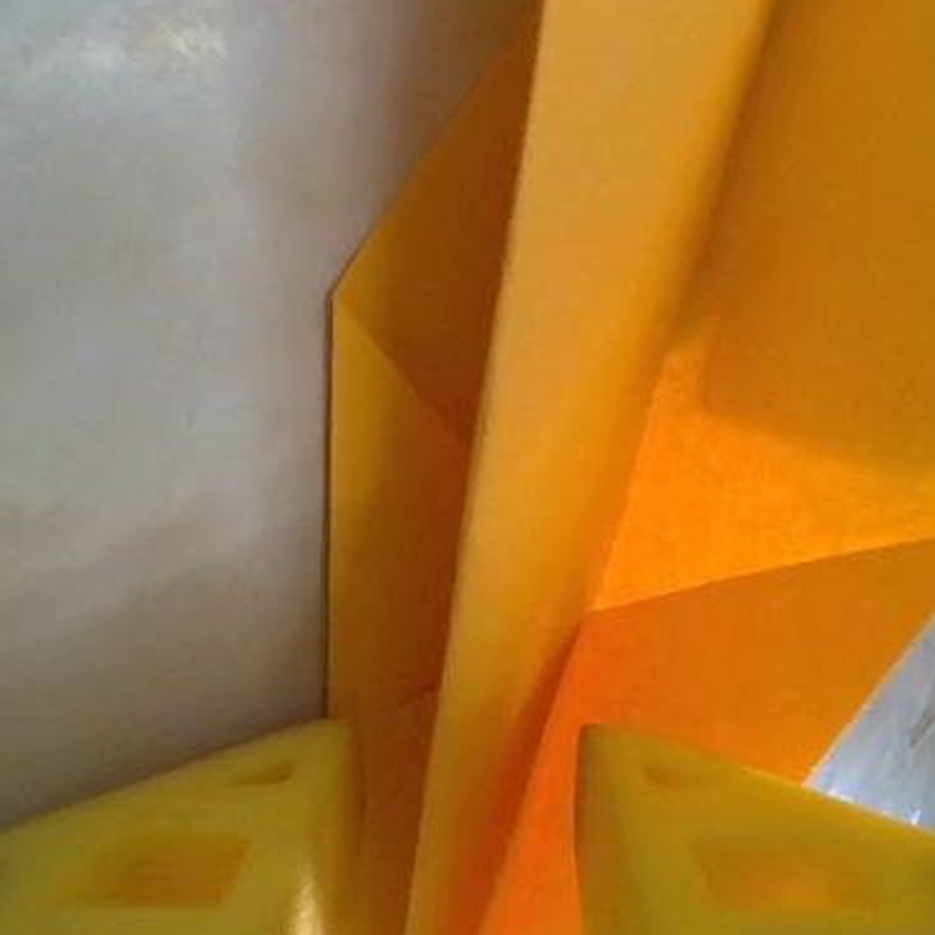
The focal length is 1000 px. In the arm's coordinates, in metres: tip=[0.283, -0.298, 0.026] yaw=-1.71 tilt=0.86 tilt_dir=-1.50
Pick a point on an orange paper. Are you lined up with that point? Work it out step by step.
Orange paper: pixel (732, 301)
Going straight down, the gripper lands at: (470, 771)
Offset right in the image ≈ 0.027 m
Offset up in the image ≈ 0.042 m
Image right, in the arm's axes = (cos(yaw), sin(yaw)) = (cos(-1.71), sin(-1.71)) = (-0.139, -0.990)
Image up, in the arm's axes = (-sin(yaw), cos(yaw)) = (0.990, -0.139)
Move = offset right × image right + offset up × image up = 0.027 × (-0.139, -0.990) + 0.042 × (0.990, -0.139) = (0.038, -0.033) m
New position = tip + move = (0.283, -0.298) + (0.038, -0.033) = (0.321, -0.331) m
Length of the move = √(0.038² + (-0.033)²) = 0.050 m
Lined up (within 0.02 m)? 0.050 ≥ 0.02, so no
